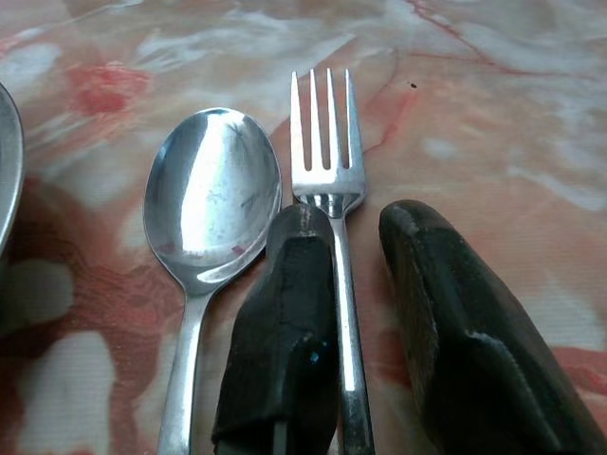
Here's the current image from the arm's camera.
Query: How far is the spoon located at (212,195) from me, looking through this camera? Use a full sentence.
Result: Seen from the camera, the spoon located at (212,195) lies at a depth of 0.104 m.
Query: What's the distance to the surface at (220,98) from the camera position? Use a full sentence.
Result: The distance between the lens and the surface at (220,98) is 0.154 m.
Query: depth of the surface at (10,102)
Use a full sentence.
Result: Seen from the camera, the surface at (10,102) lies at a depth of 0.100 m.
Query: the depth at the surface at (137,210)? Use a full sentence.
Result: Along the camera's viewing axis, the surface at (137,210) is 0.117 m out.
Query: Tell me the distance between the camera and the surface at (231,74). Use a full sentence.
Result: From the lens, the surface at (231,74) is about 0.165 m away.
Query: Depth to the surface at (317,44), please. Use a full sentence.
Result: The surface at (317,44) is at a depth of 0.180 m.
